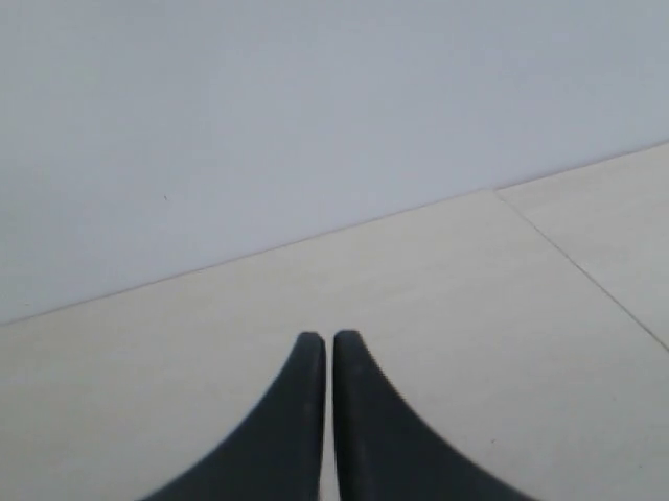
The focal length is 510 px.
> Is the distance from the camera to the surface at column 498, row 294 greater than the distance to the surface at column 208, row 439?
yes
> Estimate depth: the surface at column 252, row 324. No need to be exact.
~53 cm
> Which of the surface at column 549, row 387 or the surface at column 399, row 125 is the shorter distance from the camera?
the surface at column 549, row 387
